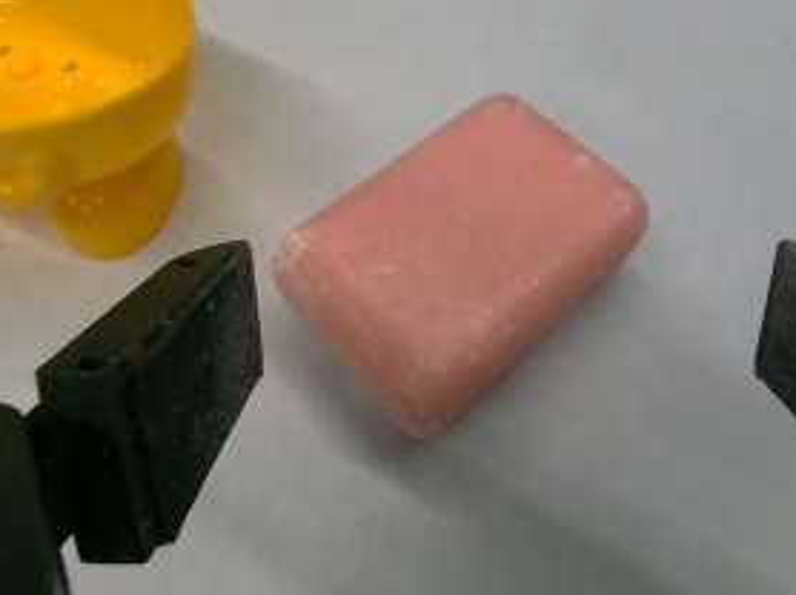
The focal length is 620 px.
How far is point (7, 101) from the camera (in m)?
0.157
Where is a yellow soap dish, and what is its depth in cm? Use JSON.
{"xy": [7, 55], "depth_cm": 16.4}
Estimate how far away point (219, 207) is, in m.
0.172
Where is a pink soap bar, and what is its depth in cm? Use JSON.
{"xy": [468, 258], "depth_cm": 13.4}
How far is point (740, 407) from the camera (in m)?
0.148
